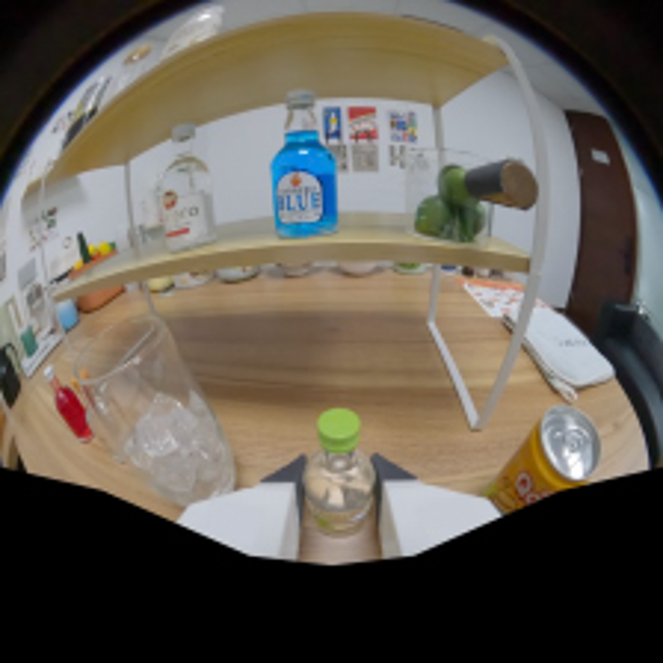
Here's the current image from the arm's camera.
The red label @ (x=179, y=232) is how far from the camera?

Approx. 0.141 m

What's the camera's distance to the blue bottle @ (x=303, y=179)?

Approx. 0.121 m

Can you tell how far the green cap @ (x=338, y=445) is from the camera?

Approx. 0.087 m

